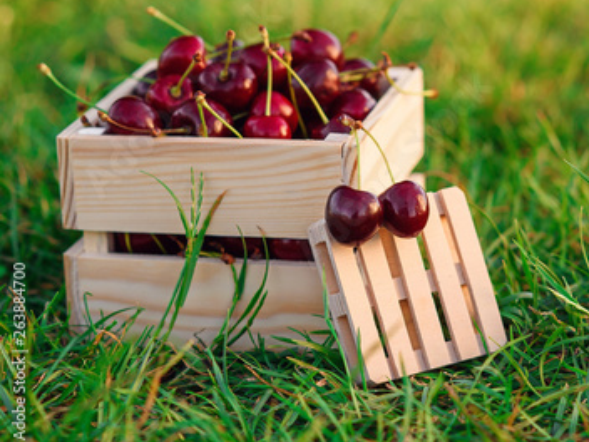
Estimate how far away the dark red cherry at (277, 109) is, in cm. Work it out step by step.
Edge pixels: (253, 101), (298, 118)
Physical span ~ 2.4 cm
Apparent span = sqrt((298 - 253)**2 + (118 - 101)**2) = 48 px
Focal length ~ 1480 px
Depth = focal length * physical span / apparent span = 1480 * 2.4 / 48 = 74.0 cm
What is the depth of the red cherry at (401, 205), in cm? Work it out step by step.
Edge pixels: (406, 180), (406, 238)
Physical span ~ 2.7 cm
Apparent span = 238 - 180 = 58 px
Depth = focal length * physical span / apparent span = 1480 * 2.7 / 58 = 68.9 cm
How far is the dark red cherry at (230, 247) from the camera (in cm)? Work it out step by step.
Edge pixels: (203, 246), (264, 248)
Physical span ~ 3.0 cm
Apparent span = sqrt((264 - 203)**2 + (248 - 246)**2) = 61 px
Depth = focal length * physical span / apparent span = 1480 * 3.0 / 61 = 72.8 cm
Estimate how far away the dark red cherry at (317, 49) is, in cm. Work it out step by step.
Edge pixels: (290, 47), (342, 47)
Physical span ~ 2.7 cm
Apparent span = 342 - 290 = 52 px
Depth = focal length * physical span / apparent span = 1480 * 2.7 / 52 = 76.8 cm
